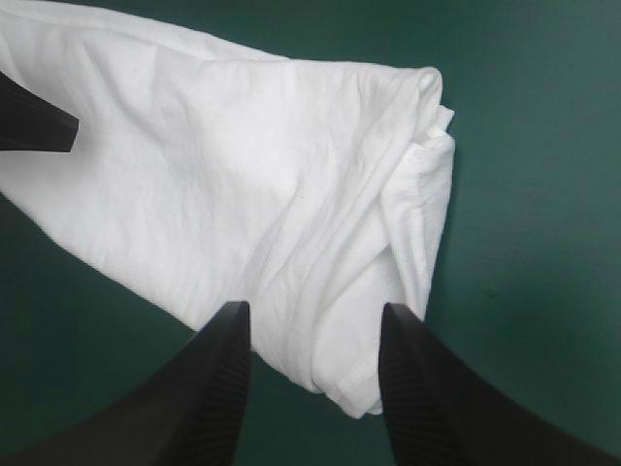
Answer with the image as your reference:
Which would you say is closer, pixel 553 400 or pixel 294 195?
pixel 553 400

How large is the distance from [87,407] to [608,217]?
1.062 feet

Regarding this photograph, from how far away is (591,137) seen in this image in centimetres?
21.6

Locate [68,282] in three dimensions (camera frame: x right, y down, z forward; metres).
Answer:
(-0.172, 0.051, 0.345)

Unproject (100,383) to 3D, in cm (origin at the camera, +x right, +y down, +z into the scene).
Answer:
(-13.8, 11.5, 31.9)

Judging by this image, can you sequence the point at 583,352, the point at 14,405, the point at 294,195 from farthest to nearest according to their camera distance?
the point at 14,405 > the point at 294,195 > the point at 583,352

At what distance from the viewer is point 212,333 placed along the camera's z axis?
9.9 centimetres

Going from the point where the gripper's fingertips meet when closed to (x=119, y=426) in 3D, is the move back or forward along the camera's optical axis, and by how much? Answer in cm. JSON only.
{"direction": "back", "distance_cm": 5.5}

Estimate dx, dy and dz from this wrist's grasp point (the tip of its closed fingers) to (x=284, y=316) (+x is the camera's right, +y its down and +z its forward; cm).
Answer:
(-1.4, 2.2, 12.2)

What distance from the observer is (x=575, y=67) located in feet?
0.733

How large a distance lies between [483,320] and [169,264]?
18.9cm

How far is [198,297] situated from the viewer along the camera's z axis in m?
0.291

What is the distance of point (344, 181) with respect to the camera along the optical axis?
0.250 meters

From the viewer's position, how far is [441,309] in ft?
0.763

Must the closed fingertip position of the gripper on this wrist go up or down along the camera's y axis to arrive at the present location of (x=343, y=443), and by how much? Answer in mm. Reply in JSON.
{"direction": "down", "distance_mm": 86}

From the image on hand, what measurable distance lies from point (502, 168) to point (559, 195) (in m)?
0.027

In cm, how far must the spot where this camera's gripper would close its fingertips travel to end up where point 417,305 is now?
10.5

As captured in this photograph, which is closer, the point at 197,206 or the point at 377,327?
the point at 377,327

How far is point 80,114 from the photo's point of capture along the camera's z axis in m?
0.352

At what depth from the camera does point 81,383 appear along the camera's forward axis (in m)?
0.327

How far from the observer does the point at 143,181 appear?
1.078 feet

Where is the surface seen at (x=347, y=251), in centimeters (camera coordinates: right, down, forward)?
(1.8, 2.0, 23.0)

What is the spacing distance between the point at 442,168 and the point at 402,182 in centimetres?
2.3

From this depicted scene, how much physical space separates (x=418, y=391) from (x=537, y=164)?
170 millimetres

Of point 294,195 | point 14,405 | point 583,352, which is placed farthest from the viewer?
point 14,405

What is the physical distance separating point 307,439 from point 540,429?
0.208 m

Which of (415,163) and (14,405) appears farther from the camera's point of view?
(14,405)
